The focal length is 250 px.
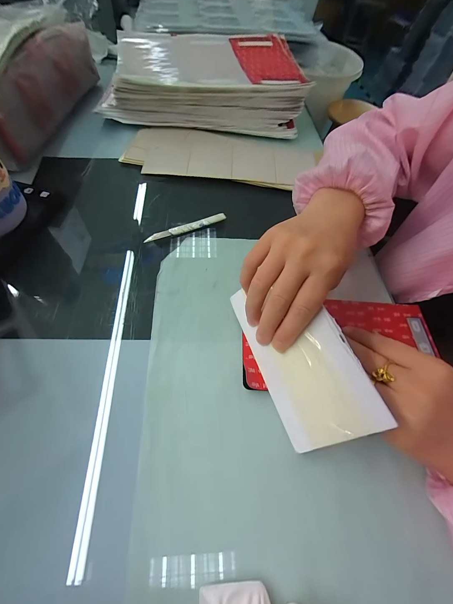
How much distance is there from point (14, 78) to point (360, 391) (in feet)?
1.760

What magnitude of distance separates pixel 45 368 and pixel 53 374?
0.044 feet

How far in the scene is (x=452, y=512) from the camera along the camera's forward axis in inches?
7.00

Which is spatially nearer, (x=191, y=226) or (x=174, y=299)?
(x=174, y=299)

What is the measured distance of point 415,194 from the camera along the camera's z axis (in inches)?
12.89

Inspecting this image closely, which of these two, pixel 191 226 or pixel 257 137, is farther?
pixel 257 137

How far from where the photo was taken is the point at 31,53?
330 millimetres

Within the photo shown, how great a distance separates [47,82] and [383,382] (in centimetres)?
58.8

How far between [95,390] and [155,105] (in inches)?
17.61

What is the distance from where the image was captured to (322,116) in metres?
1.408

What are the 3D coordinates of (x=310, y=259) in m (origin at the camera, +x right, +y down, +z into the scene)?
(0.065, -0.033, 0.196)

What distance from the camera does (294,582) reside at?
0.596 ft

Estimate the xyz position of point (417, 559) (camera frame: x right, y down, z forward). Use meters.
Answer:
(0.141, 0.190, 0.201)

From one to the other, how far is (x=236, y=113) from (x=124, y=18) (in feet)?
1.487

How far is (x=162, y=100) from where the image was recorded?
0.376 metres

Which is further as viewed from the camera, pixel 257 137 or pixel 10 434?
pixel 257 137

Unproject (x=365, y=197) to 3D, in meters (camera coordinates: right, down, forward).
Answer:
(0.128, -0.098, 0.234)

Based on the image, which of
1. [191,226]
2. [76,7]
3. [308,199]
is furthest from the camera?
[76,7]

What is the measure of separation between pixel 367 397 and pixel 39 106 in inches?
21.94

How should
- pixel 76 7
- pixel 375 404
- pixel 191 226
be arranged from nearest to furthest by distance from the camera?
pixel 375 404 < pixel 191 226 < pixel 76 7

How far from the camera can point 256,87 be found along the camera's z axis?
386 mm

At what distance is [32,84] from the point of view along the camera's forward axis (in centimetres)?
33.6

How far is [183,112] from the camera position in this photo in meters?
0.399
